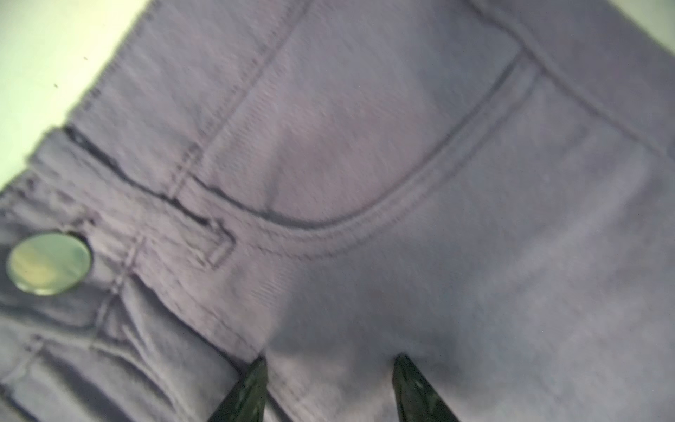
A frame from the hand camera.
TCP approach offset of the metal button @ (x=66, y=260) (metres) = 0.011
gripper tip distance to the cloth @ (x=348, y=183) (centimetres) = 6.4
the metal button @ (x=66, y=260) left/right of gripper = left
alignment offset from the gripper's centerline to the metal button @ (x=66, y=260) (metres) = left 0.100, up 0.036
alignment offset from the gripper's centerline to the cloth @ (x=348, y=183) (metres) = right 0.006, up 0.059
